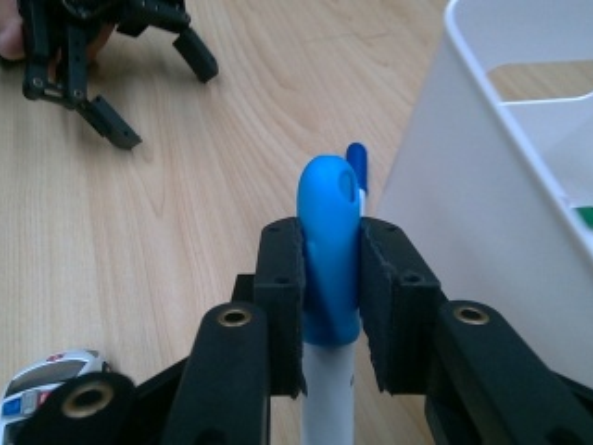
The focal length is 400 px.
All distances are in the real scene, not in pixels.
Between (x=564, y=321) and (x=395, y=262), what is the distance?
2.44 inches

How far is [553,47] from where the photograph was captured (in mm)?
194

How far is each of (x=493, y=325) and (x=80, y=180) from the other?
277 mm

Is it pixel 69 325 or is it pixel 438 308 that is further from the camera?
pixel 69 325

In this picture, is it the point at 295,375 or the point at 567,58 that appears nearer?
the point at 295,375

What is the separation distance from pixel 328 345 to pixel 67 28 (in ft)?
0.876

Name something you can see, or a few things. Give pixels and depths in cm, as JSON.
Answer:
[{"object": "blue-capped marker", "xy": [330, 241], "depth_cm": 9.7}]

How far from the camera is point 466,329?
0.066 m

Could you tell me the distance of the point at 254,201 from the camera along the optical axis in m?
0.277

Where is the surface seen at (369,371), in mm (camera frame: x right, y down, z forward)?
(40, 82, 220)

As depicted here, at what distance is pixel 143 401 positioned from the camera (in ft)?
0.202

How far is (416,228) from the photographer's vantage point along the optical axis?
19.3cm

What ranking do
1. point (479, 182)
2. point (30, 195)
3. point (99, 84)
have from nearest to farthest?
point (479, 182)
point (30, 195)
point (99, 84)

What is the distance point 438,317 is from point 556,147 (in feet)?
0.799

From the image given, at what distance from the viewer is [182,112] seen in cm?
32.0

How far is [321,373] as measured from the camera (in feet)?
0.342

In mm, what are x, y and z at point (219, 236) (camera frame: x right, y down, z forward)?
(-49, 9, 259)

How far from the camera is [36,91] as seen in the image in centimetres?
24.1
